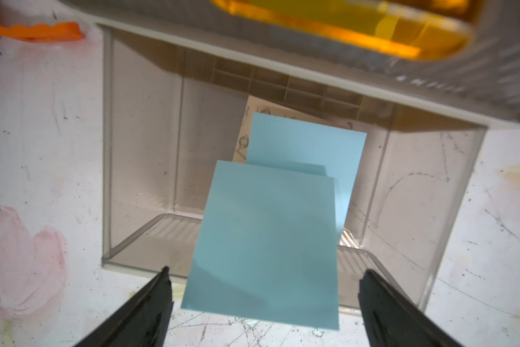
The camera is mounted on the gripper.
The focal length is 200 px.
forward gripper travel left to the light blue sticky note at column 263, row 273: 0.6cm
